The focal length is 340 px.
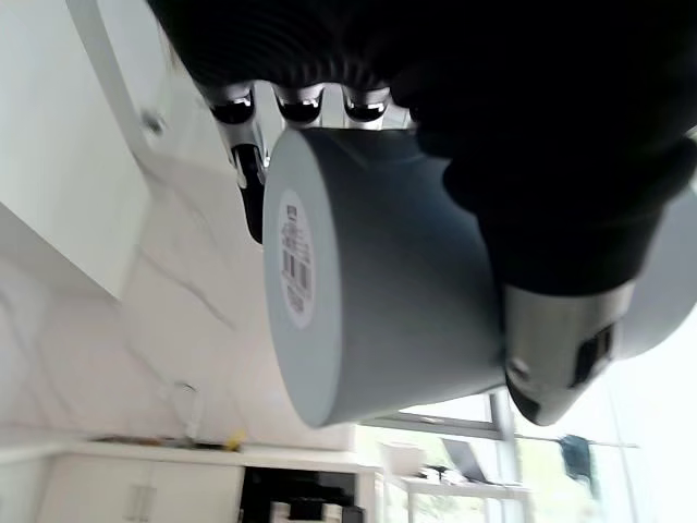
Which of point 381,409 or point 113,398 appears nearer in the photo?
point 381,409

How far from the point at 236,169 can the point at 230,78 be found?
0.06 metres

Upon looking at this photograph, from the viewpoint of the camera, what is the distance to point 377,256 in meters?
0.07

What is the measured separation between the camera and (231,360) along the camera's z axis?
61.97 inches

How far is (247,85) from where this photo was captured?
0.11 m

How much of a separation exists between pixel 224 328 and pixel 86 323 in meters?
0.56

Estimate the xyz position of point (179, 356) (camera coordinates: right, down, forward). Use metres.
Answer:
(-0.792, 0.337, 1.522)

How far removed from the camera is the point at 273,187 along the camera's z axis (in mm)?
106

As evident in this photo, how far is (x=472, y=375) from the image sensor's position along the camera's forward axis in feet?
0.26

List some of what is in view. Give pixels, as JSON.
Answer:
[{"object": "cup", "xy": [381, 283]}]

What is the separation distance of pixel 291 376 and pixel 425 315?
0.05 m

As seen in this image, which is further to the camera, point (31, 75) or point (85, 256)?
point (85, 256)

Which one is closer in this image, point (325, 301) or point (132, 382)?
point (325, 301)

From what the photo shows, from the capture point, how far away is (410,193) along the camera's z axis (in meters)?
0.07

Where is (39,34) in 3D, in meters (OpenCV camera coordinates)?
(-0.971, -0.761, 1.016)

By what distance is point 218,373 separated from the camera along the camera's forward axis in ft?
5.06

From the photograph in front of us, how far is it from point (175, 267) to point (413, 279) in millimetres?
1803

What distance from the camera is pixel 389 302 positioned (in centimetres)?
7.1
